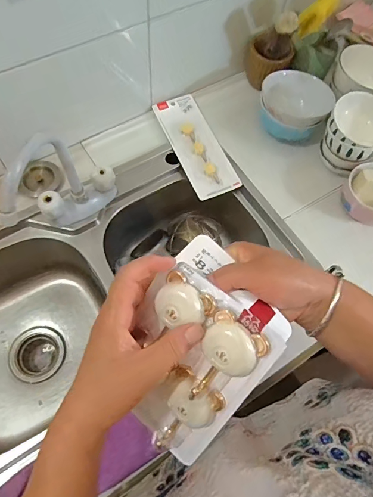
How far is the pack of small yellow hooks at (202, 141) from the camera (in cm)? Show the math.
Opposite edges: (171, 99), (222, 194)
Physical span: about 22.9 cm
Span in the image = sqrt((222 - 171)^2 + (194 - 99)^2) = 108 px
Focal length: about 370 px
Distance = focal length * physical span / span in the image = 370 * 22.9 / 108 = 78.5 cm
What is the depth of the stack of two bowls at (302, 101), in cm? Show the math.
Opposite edges: (260, 103), (335, 103)
Physical span: about 15.7 cm
Span in the image = 335 - 260 = 75 px
Distance = focal length * physical span / span in the image = 370 * 15.7 / 75 = 77.5 cm
